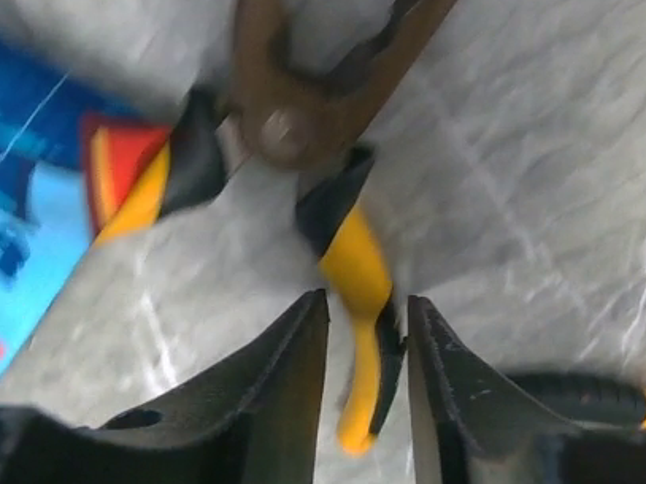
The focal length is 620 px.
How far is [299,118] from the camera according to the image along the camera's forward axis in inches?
4.53

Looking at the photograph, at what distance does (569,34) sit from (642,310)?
0.278ft

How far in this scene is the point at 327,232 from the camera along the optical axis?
5.08 inches

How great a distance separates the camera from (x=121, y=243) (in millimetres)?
148

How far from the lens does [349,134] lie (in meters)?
0.119

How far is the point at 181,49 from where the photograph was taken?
120 mm

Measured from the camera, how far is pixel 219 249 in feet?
0.489

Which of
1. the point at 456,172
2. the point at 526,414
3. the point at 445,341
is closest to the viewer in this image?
the point at 526,414

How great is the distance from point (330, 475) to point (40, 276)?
0.114 meters

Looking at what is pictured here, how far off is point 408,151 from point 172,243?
5.9 cm

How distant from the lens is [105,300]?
159mm

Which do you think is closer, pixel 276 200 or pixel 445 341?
pixel 445 341

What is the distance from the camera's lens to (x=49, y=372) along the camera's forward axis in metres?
0.175

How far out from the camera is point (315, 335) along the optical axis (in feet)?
0.427

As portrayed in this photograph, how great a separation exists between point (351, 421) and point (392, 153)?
0.260ft

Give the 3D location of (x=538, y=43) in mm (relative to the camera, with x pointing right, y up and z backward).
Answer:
(43, 39, -118)

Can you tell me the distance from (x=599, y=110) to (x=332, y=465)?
139 mm

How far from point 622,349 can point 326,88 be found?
0.118m

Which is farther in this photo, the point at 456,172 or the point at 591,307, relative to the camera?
the point at 591,307

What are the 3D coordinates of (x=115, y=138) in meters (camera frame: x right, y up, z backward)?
(-0.039, 0.019, -0.121)

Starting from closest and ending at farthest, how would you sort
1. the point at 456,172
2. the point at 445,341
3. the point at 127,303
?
the point at 445,341
the point at 456,172
the point at 127,303

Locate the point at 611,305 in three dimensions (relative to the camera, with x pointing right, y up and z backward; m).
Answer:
(0.078, -0.017, -0.161)

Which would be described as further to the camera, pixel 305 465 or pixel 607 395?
pixel 607 395
